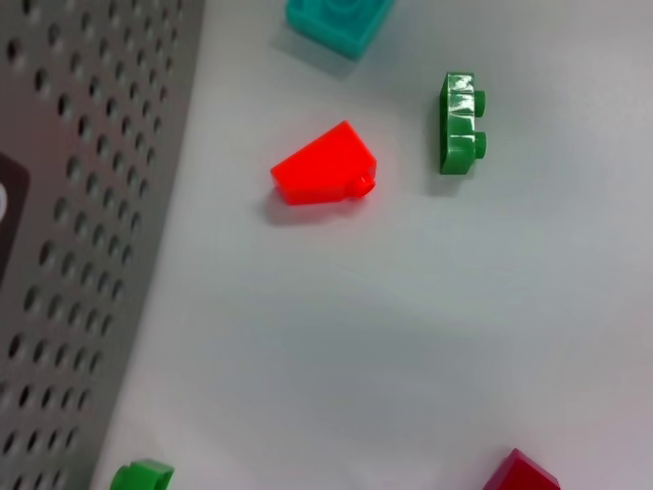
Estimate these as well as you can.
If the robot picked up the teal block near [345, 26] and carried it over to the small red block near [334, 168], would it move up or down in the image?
down
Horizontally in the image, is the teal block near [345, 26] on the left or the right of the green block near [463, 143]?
left
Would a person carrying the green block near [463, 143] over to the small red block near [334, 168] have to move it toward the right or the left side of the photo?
left
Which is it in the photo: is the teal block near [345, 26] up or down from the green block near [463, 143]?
up
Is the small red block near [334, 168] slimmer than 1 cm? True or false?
False
